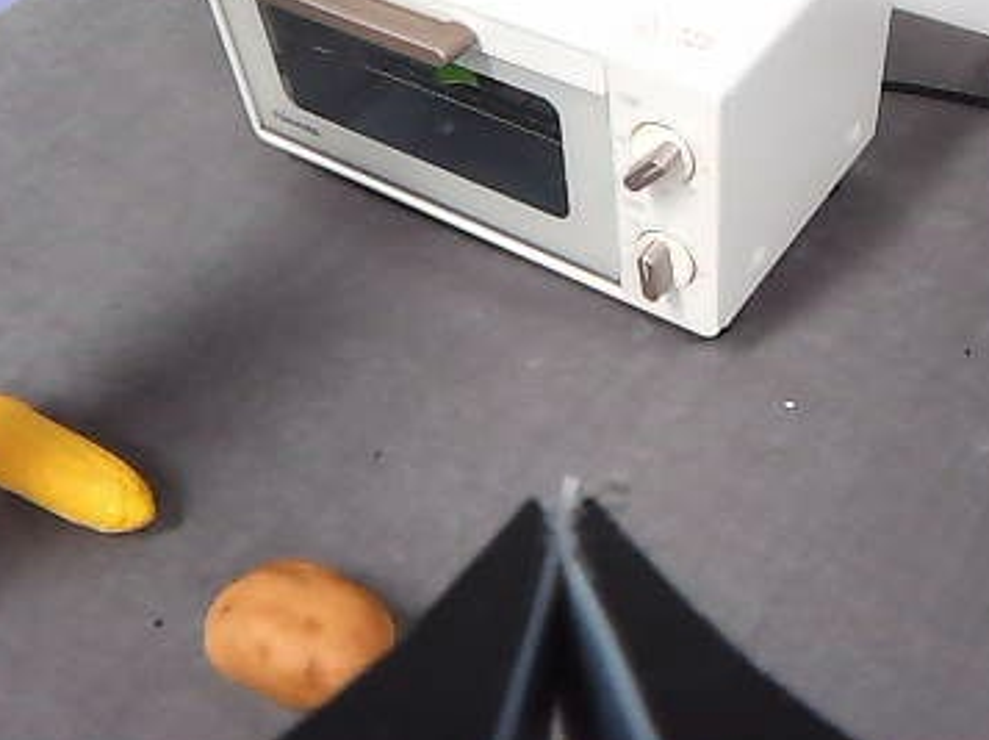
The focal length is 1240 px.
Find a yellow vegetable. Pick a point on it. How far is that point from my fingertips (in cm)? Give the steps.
Where the fingertips would meet: at (564, 528), depth ≈ 13.4 cm
Yellow vegetable: at (54, 461), depth ≈ 66.0 cm
Forward = object depth - fingertip depth = 66.0 - 13.4 = 52.6 cm
Right of the fingertips ≈ -26.9 cm
Down from the fingertips ≈ 6.6 cm
Straight-line distance = √(forward² + right² + down²) = √(52.6² + (-26.9)² + 6.6²) = 59.4 cm
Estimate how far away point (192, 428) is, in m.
0.711
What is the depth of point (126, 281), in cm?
79.2
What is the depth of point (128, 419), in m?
0.717
